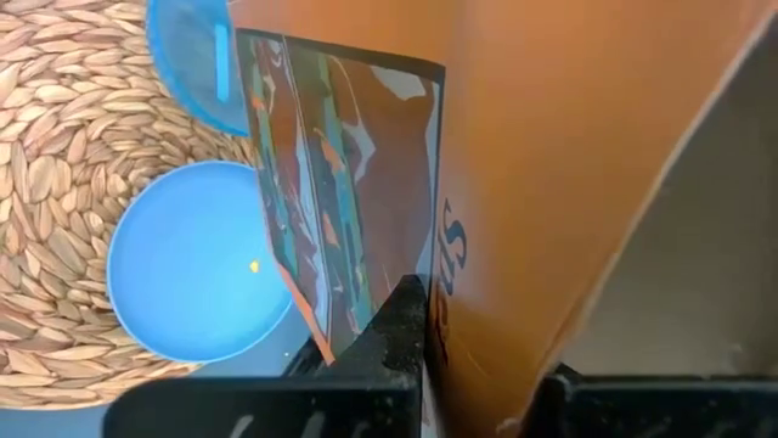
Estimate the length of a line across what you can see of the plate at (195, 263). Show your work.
Real size: about 18.2 cm
Opposite edges: (164, 176), (218, 360)
Size in pixels = sqrt((218 - 164)^2 + (360 - 176)^2) = 192 px
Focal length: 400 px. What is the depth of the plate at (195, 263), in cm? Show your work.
Depth = focal length * real size / size in pixels = 400 * 18.2 / 192 = 37.9 cm
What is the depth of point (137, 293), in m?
0.337
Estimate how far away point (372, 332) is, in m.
0.069
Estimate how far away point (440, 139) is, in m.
0.083
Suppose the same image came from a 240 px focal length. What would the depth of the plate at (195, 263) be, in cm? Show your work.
Depth = focal length * real size / size in pixels = 240 * 18.2 / 192 = 22.8 cm
